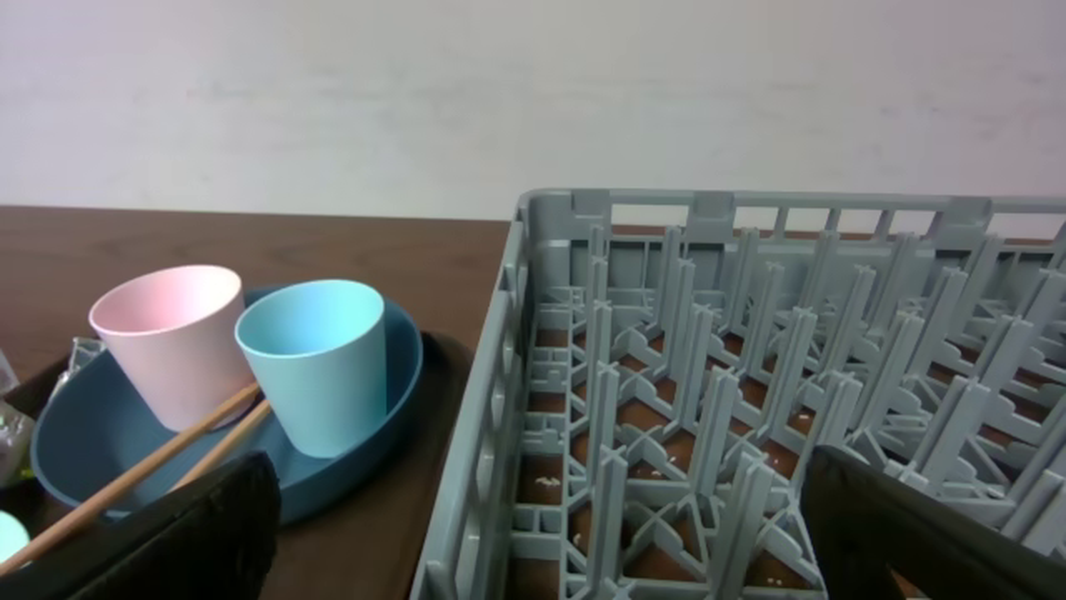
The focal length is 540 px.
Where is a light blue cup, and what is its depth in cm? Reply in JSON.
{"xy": [308, 332], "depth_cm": 31.6}
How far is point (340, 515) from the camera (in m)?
0.28
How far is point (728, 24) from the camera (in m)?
0.50
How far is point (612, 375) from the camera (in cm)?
24.7
